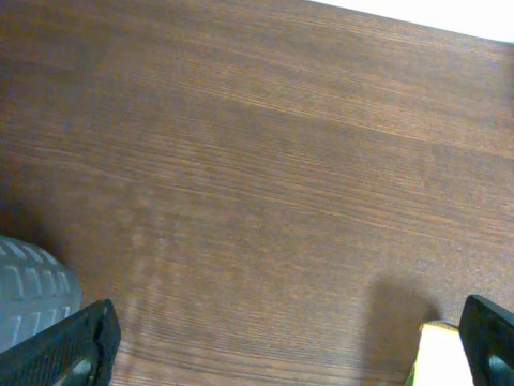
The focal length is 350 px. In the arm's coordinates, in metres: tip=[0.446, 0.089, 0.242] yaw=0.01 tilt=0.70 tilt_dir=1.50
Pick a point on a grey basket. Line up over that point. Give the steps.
Grey basket: at (14, 288)
Spot straight below the gripper: (272, 290)
Offset right in the image ≈ -0.170 m
Offset up in the image ≈ 0.002 m
Image right, in the arm's axes = (cos(yaw), sin(yaw)) = (cos(0.01), sin(0.01)) = (1.000, 0.010)
Image up, in the arm's axes = (-sin(yaw), cos(yaw)) = (-0.010, 1.000)
Move = offset right × image right + offset up × image up = -0.170 × (1.000, 0.010) + 0.002 × (-0.010, 1.000) = (-0.170, 0.000) m
Goal = tip + move = (0.446, 0.089) + (-0.170, 0.000) = (0.276, 0.089) m
Distance to move = √((-0.170)² + 0.000²) = 0.170 m
Lined up before moving (within 0.02 m)? 0.170 ≥ 0.02, so no
